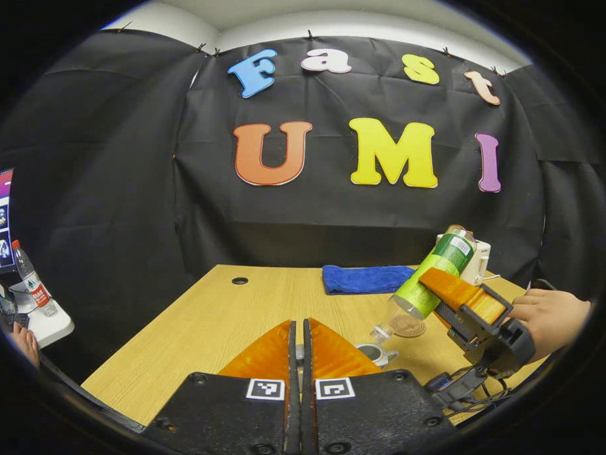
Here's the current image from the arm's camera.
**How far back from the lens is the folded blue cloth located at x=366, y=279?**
It's roughly 59.5 cm from the lens.

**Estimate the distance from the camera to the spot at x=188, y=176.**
The camera is 72.5 cm from the spot at x=188, y=176.

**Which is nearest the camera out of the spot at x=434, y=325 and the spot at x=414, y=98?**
The spot at x=434, y=325 is nearer.

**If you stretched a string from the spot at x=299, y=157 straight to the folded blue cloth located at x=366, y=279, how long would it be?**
Somewhere around 51.3 cm.

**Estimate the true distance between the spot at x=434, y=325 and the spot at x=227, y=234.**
Roughly 73.4 cm in a straight line.

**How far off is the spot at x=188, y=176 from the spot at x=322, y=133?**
roughly 53.9 cm

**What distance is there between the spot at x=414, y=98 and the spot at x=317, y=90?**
Approximately 39.6 cm.

